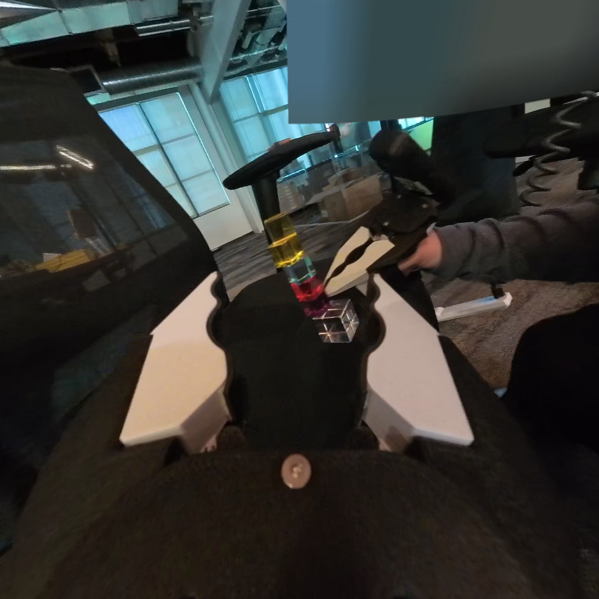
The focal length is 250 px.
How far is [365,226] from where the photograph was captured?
0.32 m

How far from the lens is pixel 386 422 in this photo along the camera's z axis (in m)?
0.07

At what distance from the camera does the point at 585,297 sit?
802 mm

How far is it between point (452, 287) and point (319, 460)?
1.25 metres

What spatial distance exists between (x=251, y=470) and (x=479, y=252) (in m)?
0.35

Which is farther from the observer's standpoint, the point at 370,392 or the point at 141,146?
the point at 141,146

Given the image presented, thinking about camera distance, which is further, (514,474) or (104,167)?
(104,167)

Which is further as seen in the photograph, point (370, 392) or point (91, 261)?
point (91, 261)

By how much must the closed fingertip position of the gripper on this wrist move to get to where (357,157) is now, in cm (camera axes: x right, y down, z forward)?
(93.1, -225.9, 386.9)

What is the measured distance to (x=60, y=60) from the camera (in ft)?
10.65

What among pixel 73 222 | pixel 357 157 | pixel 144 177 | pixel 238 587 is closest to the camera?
pixel 238 587

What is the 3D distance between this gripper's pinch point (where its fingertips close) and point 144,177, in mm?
594

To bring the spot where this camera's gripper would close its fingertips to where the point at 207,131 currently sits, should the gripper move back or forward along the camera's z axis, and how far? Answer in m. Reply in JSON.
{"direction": "forward", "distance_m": 4.717}

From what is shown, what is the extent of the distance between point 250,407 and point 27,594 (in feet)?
0.76

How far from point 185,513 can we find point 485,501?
0.187 feet

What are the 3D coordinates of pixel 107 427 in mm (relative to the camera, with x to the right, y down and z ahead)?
(-47, 31, 61)

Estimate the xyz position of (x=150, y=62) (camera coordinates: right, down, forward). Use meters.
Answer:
(-2.234, -3.557, 3.777)

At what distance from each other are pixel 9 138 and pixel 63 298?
0.910 feet

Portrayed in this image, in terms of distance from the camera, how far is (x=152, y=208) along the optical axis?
55.1cm

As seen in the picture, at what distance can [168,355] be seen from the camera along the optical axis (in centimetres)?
8.1

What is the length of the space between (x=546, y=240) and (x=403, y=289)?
16.5cm

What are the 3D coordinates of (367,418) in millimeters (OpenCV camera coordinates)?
(20, 35, 75)

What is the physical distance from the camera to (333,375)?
10.40 inches

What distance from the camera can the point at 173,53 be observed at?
13.040 ft

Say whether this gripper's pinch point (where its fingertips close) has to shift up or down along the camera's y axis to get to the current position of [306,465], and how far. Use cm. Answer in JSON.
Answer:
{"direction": "down", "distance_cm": 4.9}

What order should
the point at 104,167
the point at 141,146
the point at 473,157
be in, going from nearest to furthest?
the point at 104,167
the point at 473,157
the point at 141,146

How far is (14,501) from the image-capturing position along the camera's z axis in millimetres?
210
